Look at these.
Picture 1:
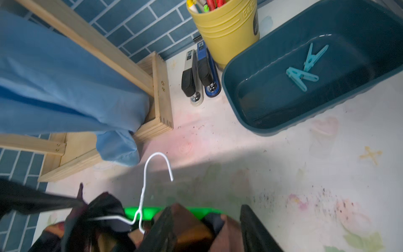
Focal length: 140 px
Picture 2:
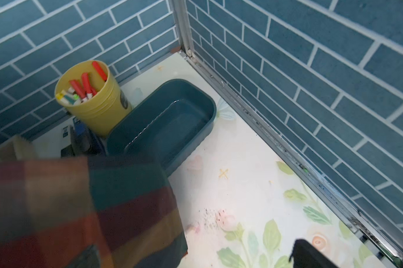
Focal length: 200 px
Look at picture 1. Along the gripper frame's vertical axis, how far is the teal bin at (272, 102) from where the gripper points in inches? up by 0.2
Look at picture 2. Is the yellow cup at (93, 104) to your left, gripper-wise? Yes
